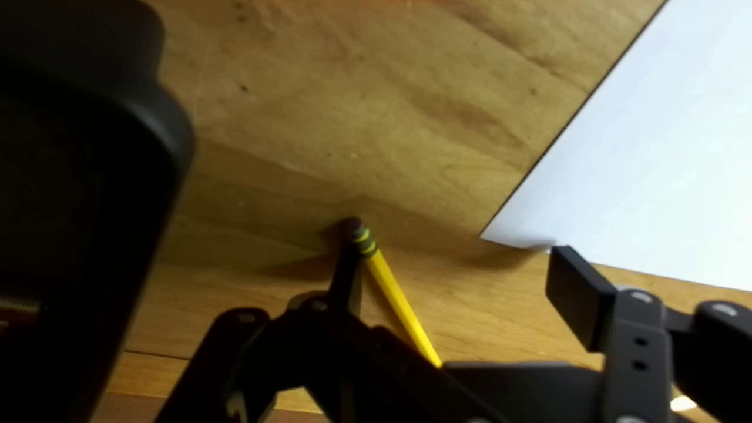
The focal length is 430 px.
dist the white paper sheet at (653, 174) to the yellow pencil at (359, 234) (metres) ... 0.098
